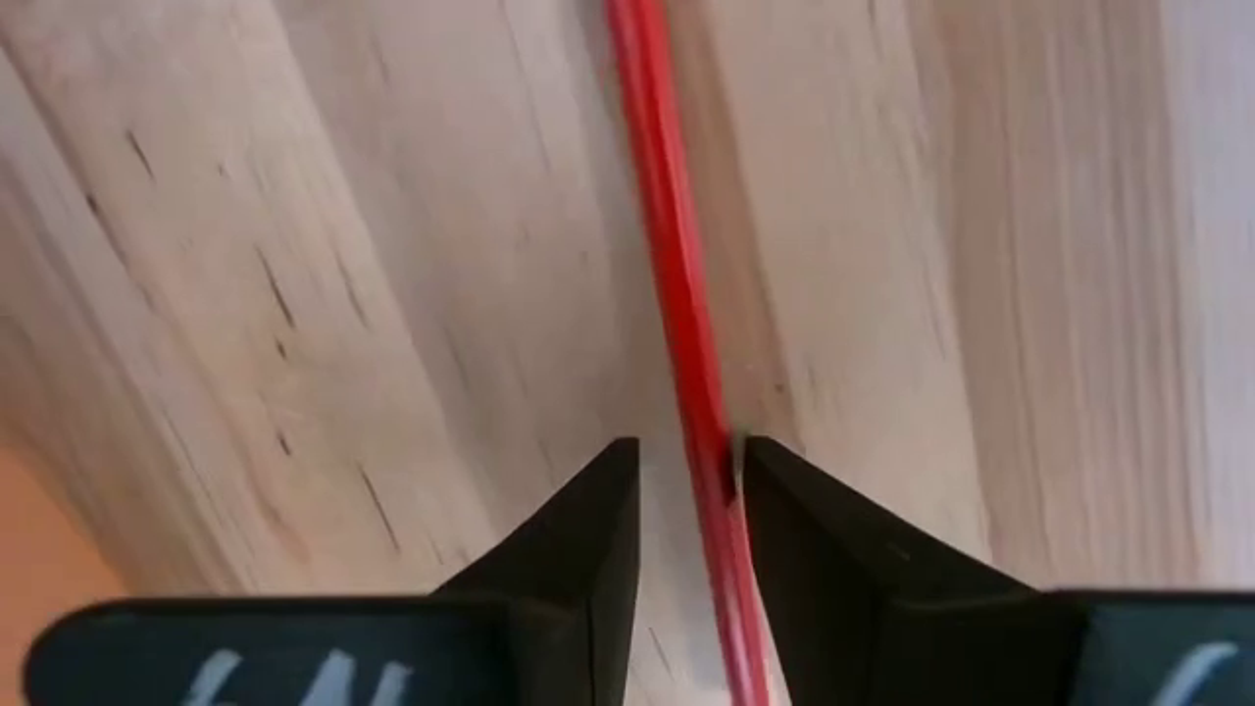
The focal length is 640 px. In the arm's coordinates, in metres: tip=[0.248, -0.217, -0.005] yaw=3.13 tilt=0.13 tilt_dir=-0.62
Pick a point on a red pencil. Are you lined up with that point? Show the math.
Red pencil: pixel (667, 275)
Spot straight below the gripper: (699, 460)
Error right in the picture ≈ -0.006 m
Error up in the picture ≈ 0.033 m
Picture right, in the arm's axes = (cos(yaw), sin(yaw)) = (cos(3.13), sin(3.13)) = (-1.000, 0.012)
Picture up, in the arm's axes = (-sin(yaw), cos(yaw)) = (-0.012, -1.000)
Move = error right × picture right + error up × picture up = -0.006 × (-1.000, 0.012) + 0.033 × (-0.012, -1.000) = (0.006, -0.033) m
Goal = tip + move = (0.248, -0.217) + (0.006, -0.033) = (0.254, -0.250) m
Distance to move = √(0.006² + (-0.033)²) = 0.034 m
Lined up (within 0.02 m)? 0.034 ≥ 0.02, so no
